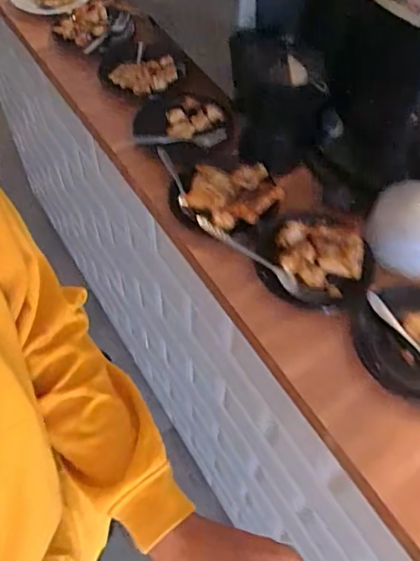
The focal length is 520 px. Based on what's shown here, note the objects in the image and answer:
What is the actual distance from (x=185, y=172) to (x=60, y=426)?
39.5 centimetres

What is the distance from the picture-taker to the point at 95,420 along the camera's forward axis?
0.407 meters

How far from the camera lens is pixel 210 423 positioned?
3.211ft

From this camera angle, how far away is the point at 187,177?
68.8 cm

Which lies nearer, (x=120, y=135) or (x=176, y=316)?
(x=120, y=135)

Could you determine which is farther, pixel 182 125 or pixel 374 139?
pixel 374 139

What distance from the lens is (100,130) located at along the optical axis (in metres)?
0.747

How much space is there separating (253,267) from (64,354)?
26.6 cm

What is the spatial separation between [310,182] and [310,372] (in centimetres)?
28.8

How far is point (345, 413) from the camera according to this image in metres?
0.524

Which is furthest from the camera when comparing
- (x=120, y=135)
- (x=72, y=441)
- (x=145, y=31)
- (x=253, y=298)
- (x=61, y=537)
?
(x=145, y=31)

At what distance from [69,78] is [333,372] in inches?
24.66

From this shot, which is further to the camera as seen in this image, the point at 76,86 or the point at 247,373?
the point at 76,86

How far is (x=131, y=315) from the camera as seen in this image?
123.1 centimetres

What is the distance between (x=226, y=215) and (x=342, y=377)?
0.235 metres

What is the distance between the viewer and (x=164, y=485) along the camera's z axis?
1.277 feet

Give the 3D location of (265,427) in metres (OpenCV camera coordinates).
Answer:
(0.076, 0.203, 0.721)

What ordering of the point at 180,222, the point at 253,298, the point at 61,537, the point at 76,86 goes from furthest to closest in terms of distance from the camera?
1. the point at 76,86
2. the point at 180,222
3. the point at 253,298
4. the point at 61,537

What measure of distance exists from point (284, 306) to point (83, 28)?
63.5 centimetres

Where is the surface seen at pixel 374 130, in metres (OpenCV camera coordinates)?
(0.266, -0.243, 0.826)

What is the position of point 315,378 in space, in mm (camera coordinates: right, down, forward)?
(110, 102, 543)

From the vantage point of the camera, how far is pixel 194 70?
847 mm

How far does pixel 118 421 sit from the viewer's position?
1.353 ft
